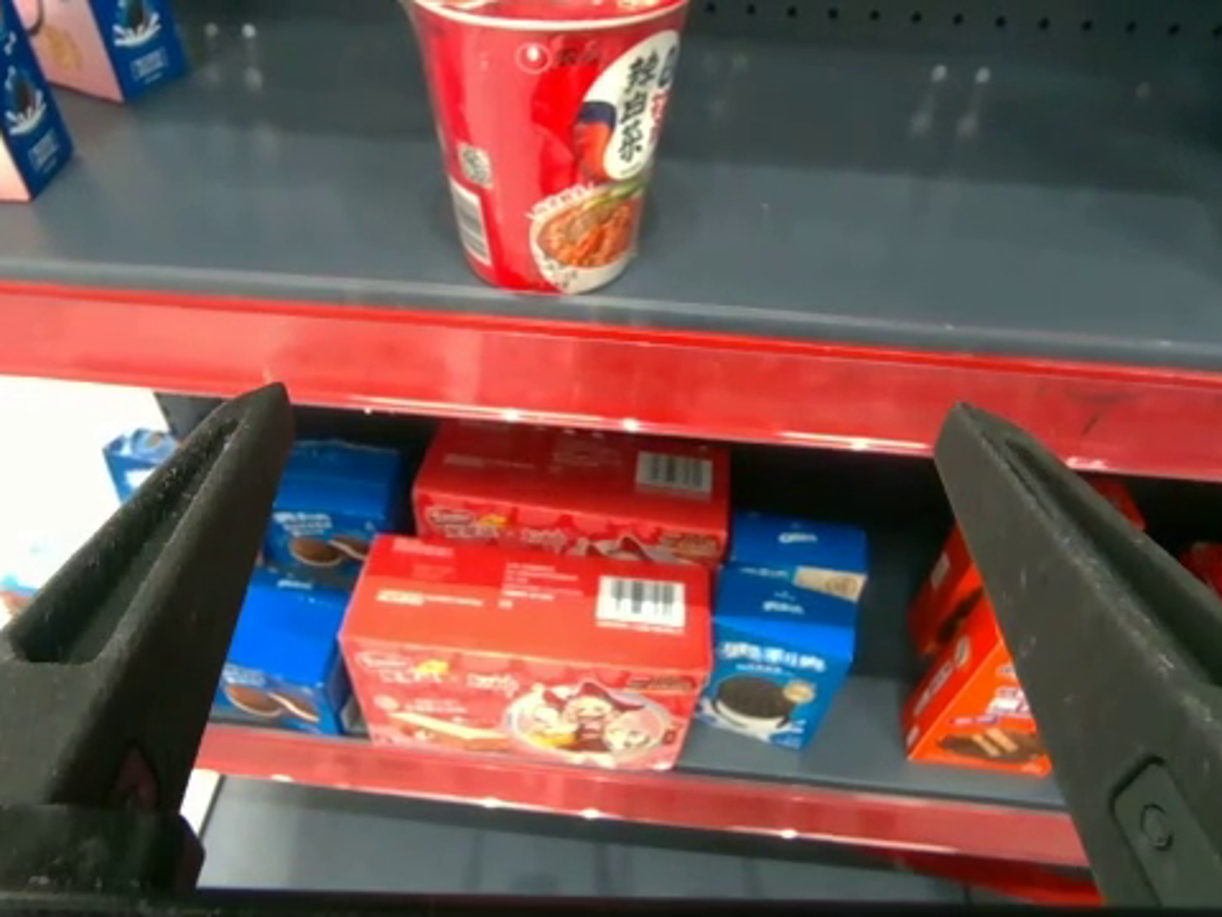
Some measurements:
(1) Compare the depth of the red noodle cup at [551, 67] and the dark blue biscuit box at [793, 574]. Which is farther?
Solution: I'd go with the dark blue biscuit box.
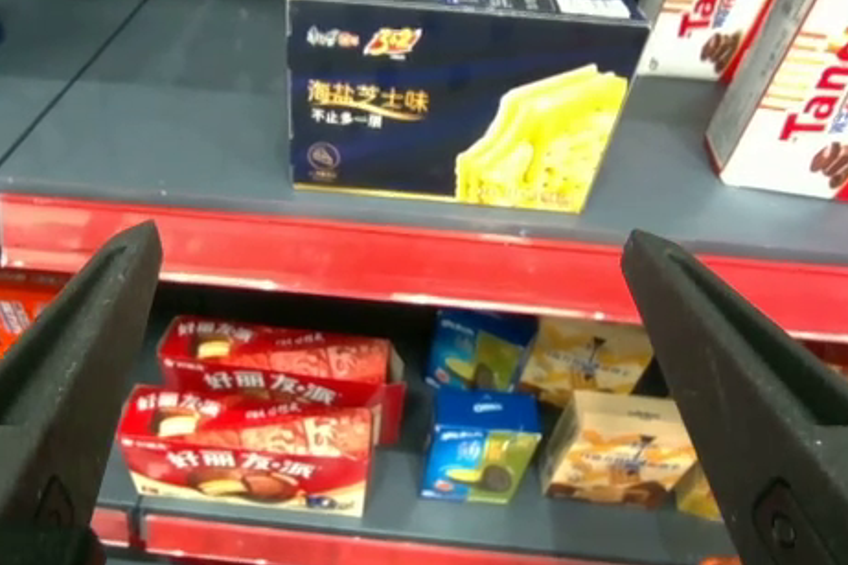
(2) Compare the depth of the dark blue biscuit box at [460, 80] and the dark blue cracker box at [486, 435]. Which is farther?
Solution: I'd go with the dark blue cracker box.
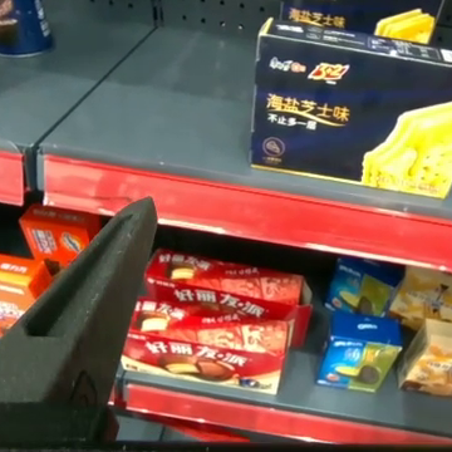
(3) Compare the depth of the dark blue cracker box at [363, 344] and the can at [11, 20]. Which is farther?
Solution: I'd go with the dark blue cracker box.
